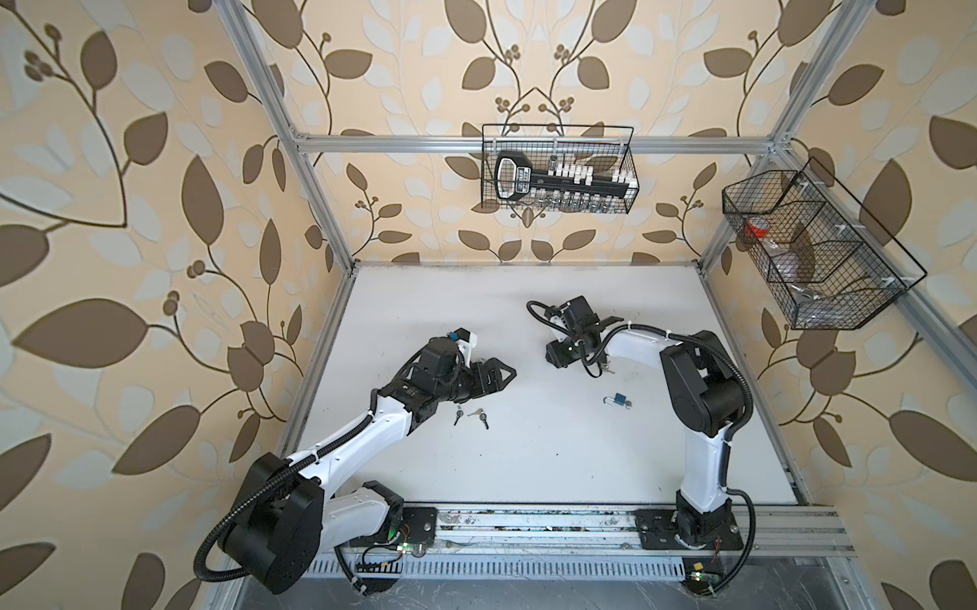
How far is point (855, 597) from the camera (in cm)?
68.3
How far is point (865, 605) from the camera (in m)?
0.681
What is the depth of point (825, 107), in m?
0.806
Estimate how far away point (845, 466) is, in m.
0.756
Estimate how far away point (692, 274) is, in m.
1.215
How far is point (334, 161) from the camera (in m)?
1.000
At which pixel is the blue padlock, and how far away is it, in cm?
(617, 400), 92.7 cm
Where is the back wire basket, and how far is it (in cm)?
(554, 169), 83.4 cm
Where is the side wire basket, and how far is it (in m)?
(829, 266), 0.743 m
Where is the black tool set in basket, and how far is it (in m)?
(515, 177), 0.860 m
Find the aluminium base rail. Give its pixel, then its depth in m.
(475, 541), 0.743 m
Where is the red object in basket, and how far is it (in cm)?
(757, 226), 90.0 cm
